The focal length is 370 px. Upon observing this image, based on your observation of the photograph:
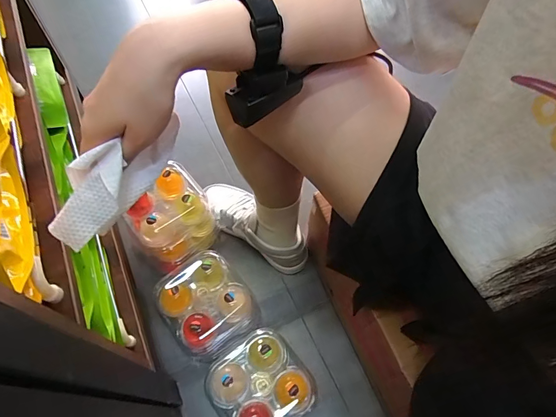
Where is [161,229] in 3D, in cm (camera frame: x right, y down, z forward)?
(-19.1, 3.5, 60.2)

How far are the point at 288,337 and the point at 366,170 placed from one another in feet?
1.225

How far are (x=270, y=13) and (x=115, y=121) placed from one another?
144 mm

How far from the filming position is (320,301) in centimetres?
68.5

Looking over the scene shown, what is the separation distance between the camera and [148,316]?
2.113 ft

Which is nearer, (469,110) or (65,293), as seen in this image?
(469,110)

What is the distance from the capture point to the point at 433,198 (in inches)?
13.26

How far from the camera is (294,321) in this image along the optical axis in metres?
0.666

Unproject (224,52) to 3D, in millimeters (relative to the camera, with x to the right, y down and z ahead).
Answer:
(-41, -120, 282)

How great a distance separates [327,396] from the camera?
608 mm

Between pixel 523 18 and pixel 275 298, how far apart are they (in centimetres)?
56.3

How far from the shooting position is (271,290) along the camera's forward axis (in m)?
0.691

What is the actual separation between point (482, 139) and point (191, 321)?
47.6 cm

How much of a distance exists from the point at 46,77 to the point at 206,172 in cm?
34.0

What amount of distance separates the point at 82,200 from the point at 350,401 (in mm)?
521

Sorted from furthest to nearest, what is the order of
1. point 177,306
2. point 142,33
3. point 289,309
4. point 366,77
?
1. point 289,309
2. point 177,306
3. point 366,77
4. point 142,33

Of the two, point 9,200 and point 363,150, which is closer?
point 9,200

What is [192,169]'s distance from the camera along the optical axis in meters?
0.816

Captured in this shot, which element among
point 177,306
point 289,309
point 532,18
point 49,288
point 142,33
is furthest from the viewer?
point 289,309

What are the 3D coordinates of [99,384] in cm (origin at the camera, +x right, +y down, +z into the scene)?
(-27.7, 27.2, 56.9)

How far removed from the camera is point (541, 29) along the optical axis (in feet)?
0.724

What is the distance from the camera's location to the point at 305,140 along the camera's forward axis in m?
0.394

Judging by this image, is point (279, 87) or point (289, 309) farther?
point (289, 309)
